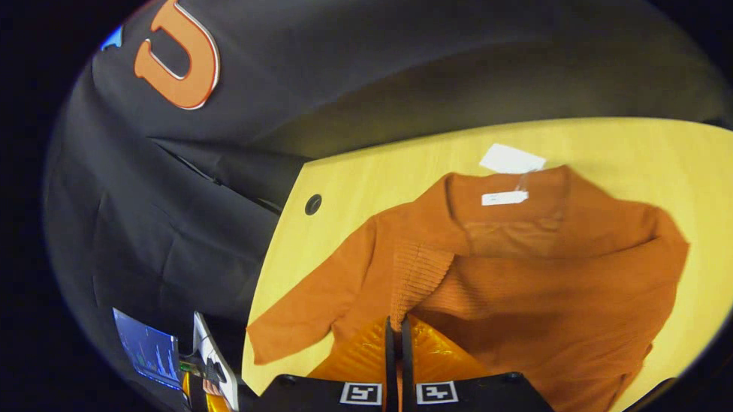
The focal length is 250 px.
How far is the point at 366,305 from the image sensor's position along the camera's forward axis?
32.0 centimetres

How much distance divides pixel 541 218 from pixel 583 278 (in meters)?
0.105

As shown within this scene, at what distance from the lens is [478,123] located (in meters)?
0.341

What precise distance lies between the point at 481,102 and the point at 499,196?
0.502ft

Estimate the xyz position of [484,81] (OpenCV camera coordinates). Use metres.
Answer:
(0.136, -0.174, 0.230)

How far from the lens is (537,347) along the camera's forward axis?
13.9 cm

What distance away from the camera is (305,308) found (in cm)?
40.6

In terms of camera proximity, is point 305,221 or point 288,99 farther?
point 305,221

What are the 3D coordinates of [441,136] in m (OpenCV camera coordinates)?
(0.134, -0.145, 0.411)

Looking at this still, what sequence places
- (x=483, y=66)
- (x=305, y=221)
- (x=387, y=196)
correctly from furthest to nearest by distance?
(x=305, y=221) > (x=387, y=196) > (x=483, y=66)

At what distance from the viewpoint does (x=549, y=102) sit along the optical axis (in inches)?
9.04

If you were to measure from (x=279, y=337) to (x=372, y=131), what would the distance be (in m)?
0.515

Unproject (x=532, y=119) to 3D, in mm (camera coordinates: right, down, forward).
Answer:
(252, -157, 288)

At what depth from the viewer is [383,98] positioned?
30.5 centimetres

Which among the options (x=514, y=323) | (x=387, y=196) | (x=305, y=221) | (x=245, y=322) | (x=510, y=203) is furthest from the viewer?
(x=245, y=322)

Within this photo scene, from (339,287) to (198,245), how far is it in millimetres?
785

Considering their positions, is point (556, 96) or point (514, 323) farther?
point (556, 96)

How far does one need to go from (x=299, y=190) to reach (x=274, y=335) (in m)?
0.439

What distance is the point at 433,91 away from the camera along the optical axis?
275 millimetres

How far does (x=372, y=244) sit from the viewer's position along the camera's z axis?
38.2 centimetres

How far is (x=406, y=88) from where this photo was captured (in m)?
0.275

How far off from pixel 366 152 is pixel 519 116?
33.7 centimetres

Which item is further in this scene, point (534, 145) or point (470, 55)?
point (534, 145)
